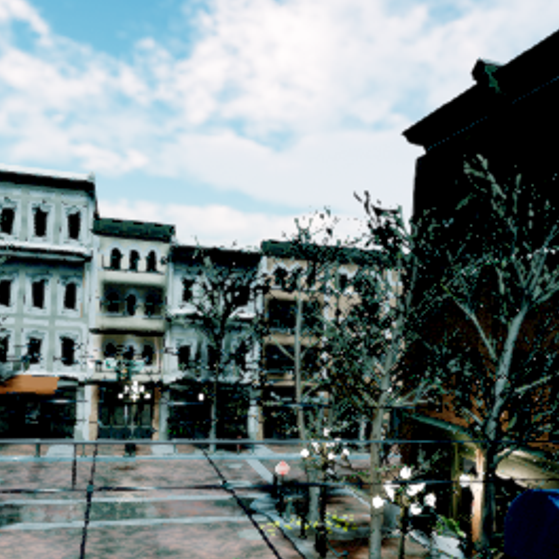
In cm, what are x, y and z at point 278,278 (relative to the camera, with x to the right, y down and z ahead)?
(12, 15, 4087)

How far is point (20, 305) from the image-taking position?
123ft

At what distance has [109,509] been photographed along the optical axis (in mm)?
24368

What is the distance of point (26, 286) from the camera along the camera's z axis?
124 feet

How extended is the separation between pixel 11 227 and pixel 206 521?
21512 millimetres

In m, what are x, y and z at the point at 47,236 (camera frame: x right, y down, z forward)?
(-12.10, -2.04, 38.05)

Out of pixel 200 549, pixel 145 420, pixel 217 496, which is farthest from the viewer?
pixel 145 420

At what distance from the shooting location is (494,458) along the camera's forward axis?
1218cm

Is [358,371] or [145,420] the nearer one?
[358,371]

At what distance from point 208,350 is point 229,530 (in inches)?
706

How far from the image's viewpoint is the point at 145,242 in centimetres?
3923

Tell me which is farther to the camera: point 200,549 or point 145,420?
point 145,420

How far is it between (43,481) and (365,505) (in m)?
13.3

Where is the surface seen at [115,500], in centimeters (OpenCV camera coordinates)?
(-607, 845, 2558)

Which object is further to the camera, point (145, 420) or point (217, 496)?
point (145, 420)

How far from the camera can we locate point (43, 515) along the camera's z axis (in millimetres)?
23352

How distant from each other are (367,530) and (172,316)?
19.6 metres

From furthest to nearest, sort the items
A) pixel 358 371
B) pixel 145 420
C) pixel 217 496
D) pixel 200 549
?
pixel 145 420 → pixel 217 496 → pixel 200 549 → pixel 358 371

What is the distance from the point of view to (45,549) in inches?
781

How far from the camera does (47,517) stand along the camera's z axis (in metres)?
23.1

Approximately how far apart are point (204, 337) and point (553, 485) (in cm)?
2617

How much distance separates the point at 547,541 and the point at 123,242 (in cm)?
3231

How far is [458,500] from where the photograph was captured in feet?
64.9
